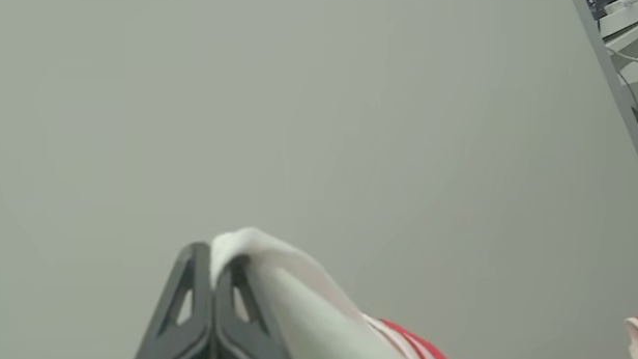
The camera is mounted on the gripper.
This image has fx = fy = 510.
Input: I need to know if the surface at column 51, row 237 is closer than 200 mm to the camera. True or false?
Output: false
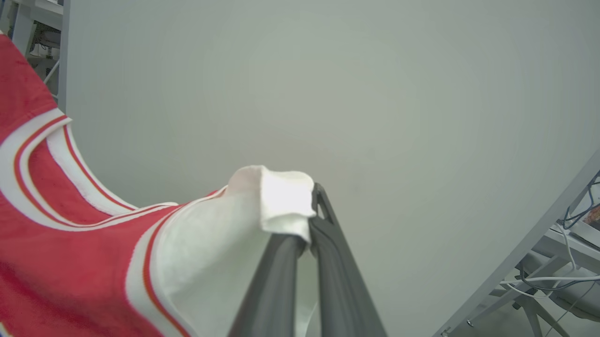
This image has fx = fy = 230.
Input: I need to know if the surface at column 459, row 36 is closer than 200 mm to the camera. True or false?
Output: false
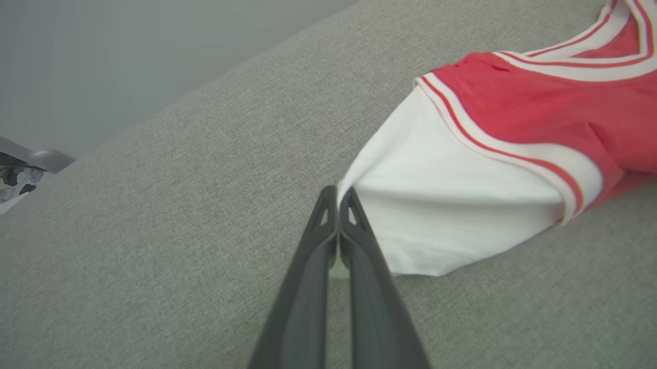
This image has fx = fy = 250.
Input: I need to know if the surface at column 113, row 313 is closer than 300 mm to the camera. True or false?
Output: true
